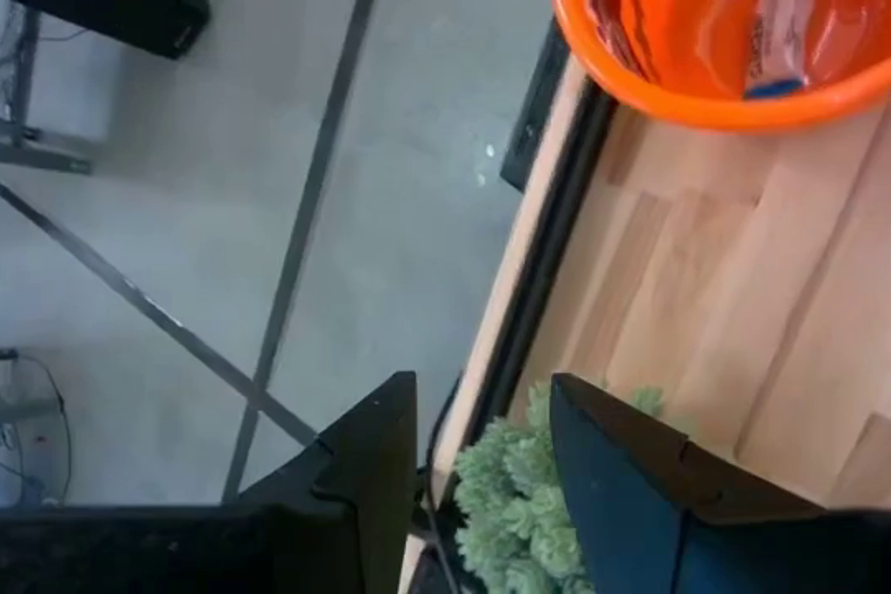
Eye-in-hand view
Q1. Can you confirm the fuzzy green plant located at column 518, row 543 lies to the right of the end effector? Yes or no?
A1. yes

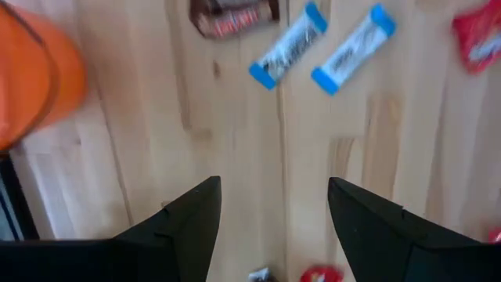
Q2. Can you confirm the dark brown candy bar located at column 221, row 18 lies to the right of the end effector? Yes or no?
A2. no

